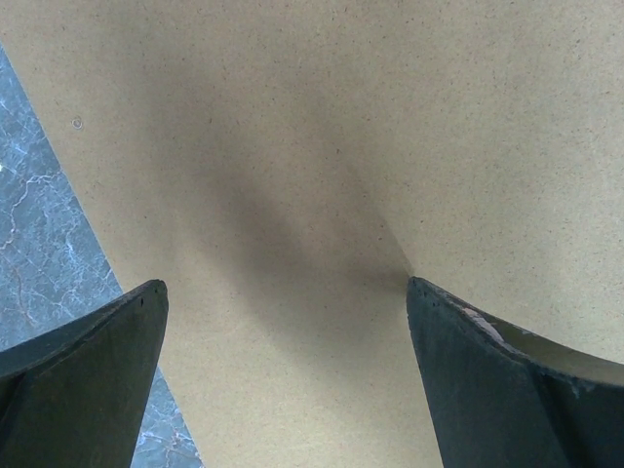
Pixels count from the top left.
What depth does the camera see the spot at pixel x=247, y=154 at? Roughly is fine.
15 centimetres.
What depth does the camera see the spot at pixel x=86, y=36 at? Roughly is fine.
14 centimetres.
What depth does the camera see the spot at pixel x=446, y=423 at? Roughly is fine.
11 centimetres.
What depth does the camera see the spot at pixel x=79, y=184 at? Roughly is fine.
16 centimetres.
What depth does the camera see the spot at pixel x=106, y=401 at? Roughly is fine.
10 centimetres.
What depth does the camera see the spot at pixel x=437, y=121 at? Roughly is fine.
14 centimetres.
